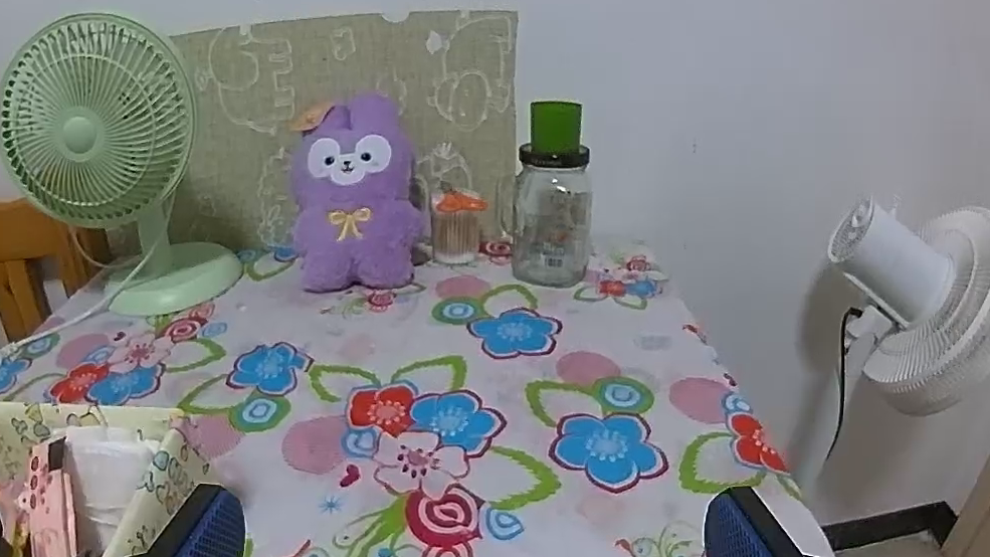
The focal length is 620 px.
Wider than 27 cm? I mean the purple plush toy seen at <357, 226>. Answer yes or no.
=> no
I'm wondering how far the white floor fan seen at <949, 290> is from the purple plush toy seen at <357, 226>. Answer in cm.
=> 70.5
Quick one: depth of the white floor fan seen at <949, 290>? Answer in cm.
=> 59.3
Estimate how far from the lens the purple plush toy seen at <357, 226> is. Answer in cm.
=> 62.6
